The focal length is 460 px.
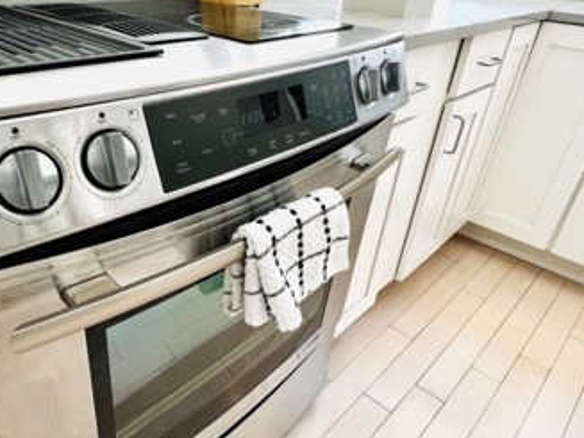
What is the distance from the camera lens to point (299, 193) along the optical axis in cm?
68

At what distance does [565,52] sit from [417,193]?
2.47ft

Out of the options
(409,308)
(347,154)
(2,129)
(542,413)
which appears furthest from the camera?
(409,308)

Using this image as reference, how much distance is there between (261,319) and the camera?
64 centimetres

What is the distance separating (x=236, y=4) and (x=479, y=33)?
1.99ft

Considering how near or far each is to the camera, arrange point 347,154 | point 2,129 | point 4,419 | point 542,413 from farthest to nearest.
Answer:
point 542,413
point 347,154
point 4,419
point 2,129

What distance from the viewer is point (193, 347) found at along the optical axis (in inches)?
27.5

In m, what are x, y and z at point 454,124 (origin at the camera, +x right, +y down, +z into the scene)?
(0.42, -0.26, 1.34)

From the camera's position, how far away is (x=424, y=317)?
1.65m

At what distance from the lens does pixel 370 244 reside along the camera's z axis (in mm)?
1226

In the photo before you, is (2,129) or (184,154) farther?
(184,154)

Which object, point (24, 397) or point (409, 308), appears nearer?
point (24, 397)

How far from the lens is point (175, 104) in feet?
1.48

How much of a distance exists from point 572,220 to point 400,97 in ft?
4.01

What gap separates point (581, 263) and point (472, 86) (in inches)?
34.5

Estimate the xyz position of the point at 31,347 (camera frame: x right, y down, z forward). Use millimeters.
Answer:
(-262, 129, 423)

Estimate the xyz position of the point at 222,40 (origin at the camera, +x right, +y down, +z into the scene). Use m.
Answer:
(-0.11, -0.27, 0.67)

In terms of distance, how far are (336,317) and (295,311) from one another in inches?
18.1

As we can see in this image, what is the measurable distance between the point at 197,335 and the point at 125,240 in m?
0.29

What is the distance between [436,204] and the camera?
5.05 ft

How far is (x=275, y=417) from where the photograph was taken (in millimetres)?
1009

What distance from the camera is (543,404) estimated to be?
142 cm
